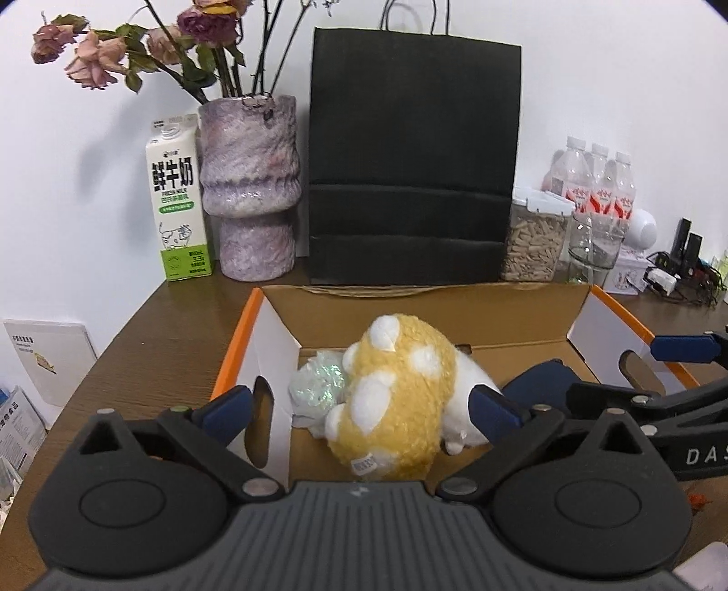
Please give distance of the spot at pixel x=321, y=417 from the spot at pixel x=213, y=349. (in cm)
16.3 cm.
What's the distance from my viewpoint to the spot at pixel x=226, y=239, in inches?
16.5 in.
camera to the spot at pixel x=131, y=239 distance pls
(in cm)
51.1 cm.
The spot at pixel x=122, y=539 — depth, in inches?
1.4 in.
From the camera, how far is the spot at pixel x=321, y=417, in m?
0.209 m.
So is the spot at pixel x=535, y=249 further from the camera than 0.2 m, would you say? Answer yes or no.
Yes.
